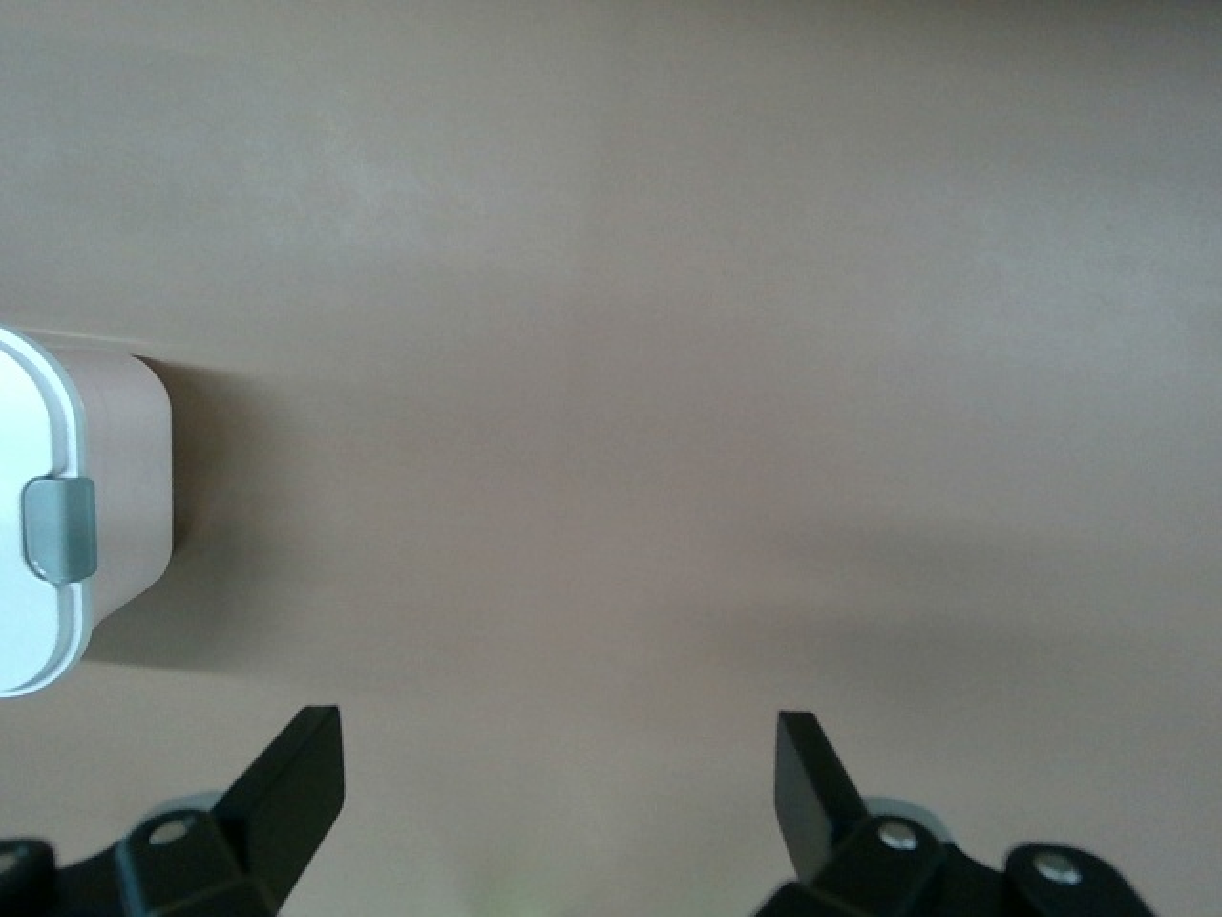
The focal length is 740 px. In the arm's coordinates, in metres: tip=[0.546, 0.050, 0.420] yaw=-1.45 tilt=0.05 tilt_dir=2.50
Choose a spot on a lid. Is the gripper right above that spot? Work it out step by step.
Lid: pixel (48, 526)
Spot straight below the gripper: (615, 455)
Gap right in the picture ≈ -0.331 m
Gap up in the picture ≈ -0.014 m
Picture right, in the arm's axes = (cos(yaw), sin(yaw)) = (cos(-1.45), sin(-1.45)) = (0.121, -0.993)
Picture up, in the arm's axes = (-sin(yaw), cos(yaw)) = (0.993, 0.121)
Move = gap right × picture right + gap up × picture up = -0.331 × (0.121, -0.993) + (-0.014) × (0.993, 0.121) = (-0.054, 0.327) m
Goal = tip + move = (0.546, 0.050) + (-0.054, 0.327) = (0.492, 0.377) m
Distance to move = √((-0.054)² + 0.327²) = 0.331 m
Lined up (within 0.02 m)? 0.331 ≥ 0.02, so no
